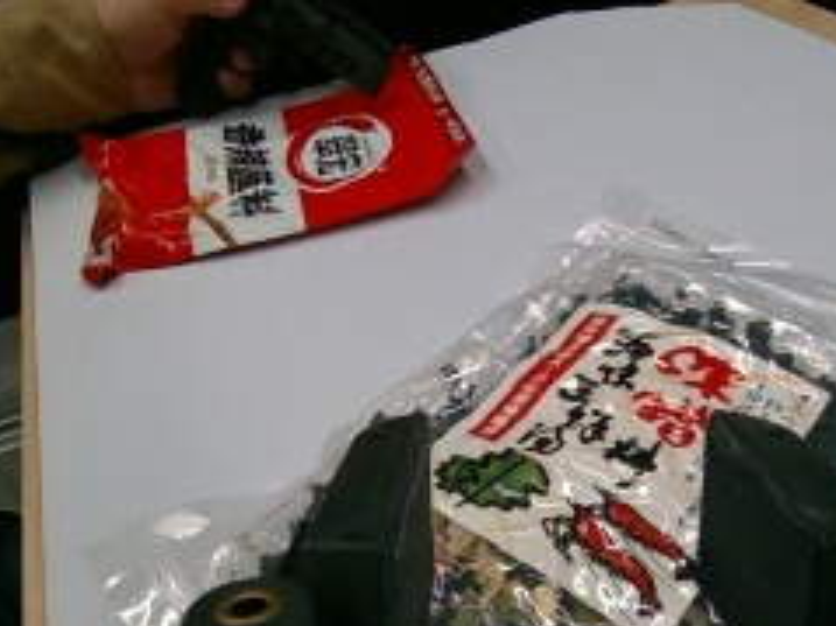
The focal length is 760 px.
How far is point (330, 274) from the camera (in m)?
0.369
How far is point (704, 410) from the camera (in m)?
0.255
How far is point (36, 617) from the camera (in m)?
0.258
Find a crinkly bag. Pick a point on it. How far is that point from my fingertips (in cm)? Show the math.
Where the fingertips would meet: pixel (562, 464), depth: about 11.2 cm
Crinkly bag: pixel (320, 162), depth: about 44.1 cm
Ahead = object depth - fingertip depth = 44.1 - 11.2 = 32.9 cm
Right of the fingertips: about -11.5 cm
Down from the fingertips: about -15.6 cm
Straight-line distance = sqrt(ahead^2 + right^2 + down^2) = sqrt(32.9^2 + (-11.5)^2 + (-15.6)^2) = 38.2 cm
